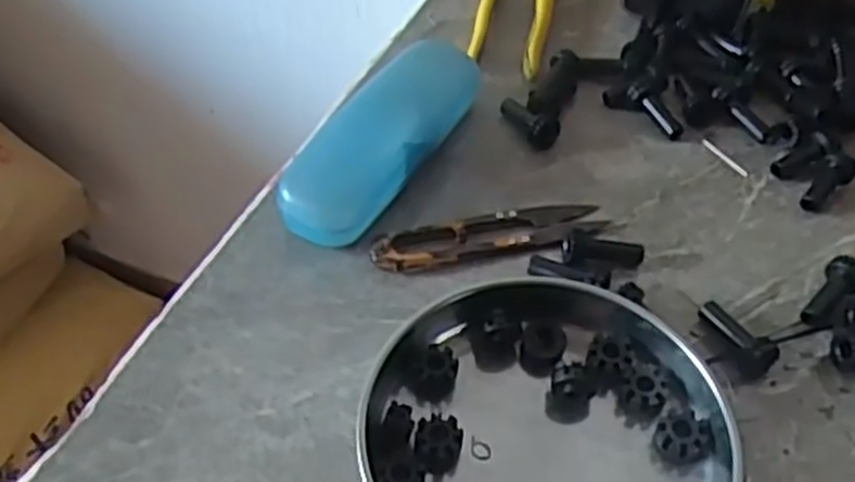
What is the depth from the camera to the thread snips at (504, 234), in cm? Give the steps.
Opposite edges: (369, 255), (595, 210)
True span parallel to the image plane ≈ 11.2 cm
Apparent span = sqrt((595 - 369)^2 + (255 - 210)^2) = 230 px
Focal length ≈ 850 px
Distance from the camera = focal length * true span / apparent span = 850 * 11.2 / 230 = 41.4 cm
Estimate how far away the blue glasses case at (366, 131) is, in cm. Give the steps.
Opposite edges: (457, 48), (295, 234)
True span parallel to the image plane ≈ 12.8 cm
Apparent span = sqrt((457 - 295)^2 + (234 - 48)^2) = 247 px
Distance from the camera = focal length * true span / apparent span = 850 * 12.8 / 247 = 44.0 cm
